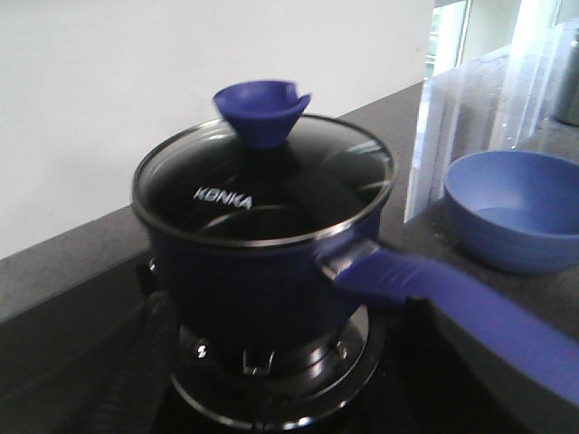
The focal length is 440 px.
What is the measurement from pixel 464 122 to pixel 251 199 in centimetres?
54.5

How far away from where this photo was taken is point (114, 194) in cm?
51.8

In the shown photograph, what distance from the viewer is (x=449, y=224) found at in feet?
1.56

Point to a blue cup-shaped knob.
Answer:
(262, 113)

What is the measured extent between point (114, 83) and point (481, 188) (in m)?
0.40

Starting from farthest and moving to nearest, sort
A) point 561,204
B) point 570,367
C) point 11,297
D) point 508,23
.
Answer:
point 508,23, point 561,204, point 11,297, point 570,367

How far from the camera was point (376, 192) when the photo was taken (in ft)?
0.87

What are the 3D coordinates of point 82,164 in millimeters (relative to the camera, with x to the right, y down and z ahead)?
(-221, -37, 479)

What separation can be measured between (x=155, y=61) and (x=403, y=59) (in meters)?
0.47

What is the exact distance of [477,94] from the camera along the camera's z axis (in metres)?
0.79

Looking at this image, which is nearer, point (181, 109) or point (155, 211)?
point (155, 211)

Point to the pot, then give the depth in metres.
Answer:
[244,280], 0.239 metres

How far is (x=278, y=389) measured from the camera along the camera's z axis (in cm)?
31.1

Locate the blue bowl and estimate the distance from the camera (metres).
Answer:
[516, 208], 0.472 metres

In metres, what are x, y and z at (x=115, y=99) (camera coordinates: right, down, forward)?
(-0.184, -0.105, 0.474)

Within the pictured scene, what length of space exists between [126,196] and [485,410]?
1.682 ft

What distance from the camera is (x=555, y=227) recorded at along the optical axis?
1.469 ft

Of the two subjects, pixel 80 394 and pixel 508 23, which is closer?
pixel 80 394

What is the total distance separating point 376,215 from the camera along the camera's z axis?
25.9 cm

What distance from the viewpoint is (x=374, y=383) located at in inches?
12.61

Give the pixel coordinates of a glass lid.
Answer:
(262, 194)
